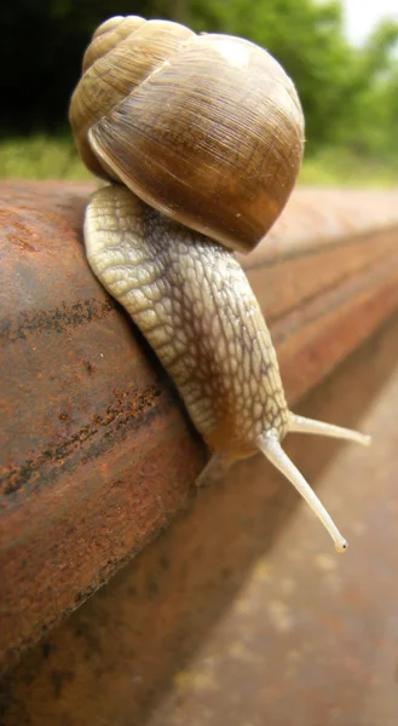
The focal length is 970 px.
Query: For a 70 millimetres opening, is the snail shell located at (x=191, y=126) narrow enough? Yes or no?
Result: yes
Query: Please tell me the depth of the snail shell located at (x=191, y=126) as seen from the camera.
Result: 14.5 centimetres
